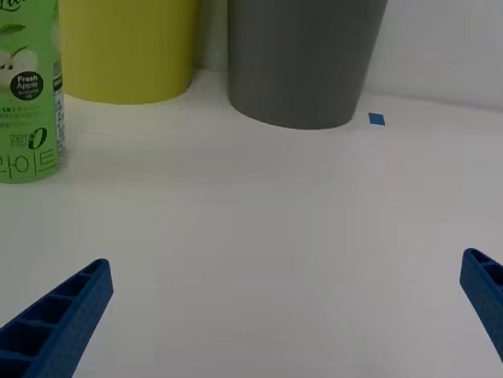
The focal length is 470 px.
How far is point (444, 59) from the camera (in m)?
0.67
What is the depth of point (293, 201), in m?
0.39
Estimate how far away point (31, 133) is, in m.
0.34
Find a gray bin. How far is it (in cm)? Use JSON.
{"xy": [307, 5], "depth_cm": 46.4}
